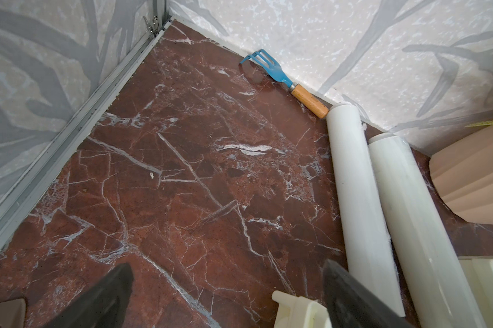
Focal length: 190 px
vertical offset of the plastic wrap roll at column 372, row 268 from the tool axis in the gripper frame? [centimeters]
14.8 cm down
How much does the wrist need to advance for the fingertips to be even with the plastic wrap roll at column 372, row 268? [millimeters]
About 109 mm
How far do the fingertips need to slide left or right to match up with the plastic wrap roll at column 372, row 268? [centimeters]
19.9 cm to the right
